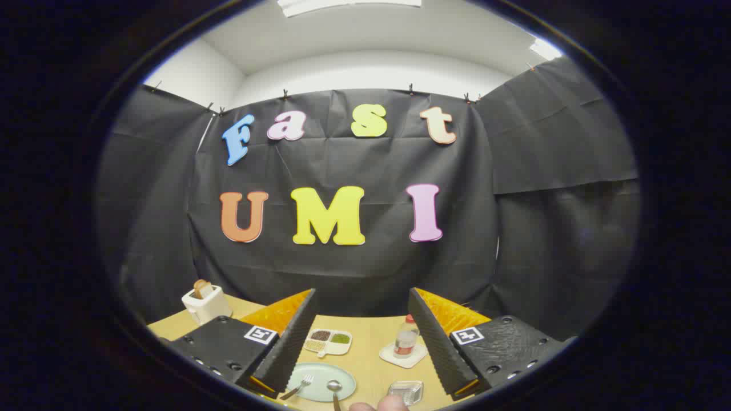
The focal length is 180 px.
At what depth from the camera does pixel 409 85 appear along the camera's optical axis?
804 mm

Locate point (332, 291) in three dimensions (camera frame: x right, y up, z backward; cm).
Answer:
(-17.6, -43.9, -76.0)

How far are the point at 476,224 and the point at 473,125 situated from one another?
62.5 centimetres

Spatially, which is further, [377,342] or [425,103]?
[425,103]

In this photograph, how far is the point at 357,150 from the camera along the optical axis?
0.79m

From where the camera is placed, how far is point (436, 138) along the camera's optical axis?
2.647 feet

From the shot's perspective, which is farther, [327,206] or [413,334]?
[327,206]

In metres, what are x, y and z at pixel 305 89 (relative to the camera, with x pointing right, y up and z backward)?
(-0.376, 0.787, -0.783)

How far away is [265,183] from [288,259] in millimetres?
425

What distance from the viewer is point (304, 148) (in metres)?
0.78

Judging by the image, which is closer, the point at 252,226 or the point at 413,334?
the point at 413,334

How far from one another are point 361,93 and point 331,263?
993 mm

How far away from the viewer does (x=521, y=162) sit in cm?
59.8

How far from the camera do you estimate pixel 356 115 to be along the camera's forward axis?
79.1 cm

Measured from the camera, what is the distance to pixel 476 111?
2.668ft

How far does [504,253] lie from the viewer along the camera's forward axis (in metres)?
0.71

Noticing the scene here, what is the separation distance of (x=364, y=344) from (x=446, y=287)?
53.5 centimetres

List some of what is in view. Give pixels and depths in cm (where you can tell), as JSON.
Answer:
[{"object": "cream divided tray", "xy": [327, 342], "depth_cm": 44.8}, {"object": "white toaster", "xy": [207, 303]}, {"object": "white square coaster", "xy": [403, 356]}, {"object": "wire cutlery holder", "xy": [406, 392]}, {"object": "light wooden table", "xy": [365, 357]}, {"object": "pale green plate", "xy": [321, 381]}]
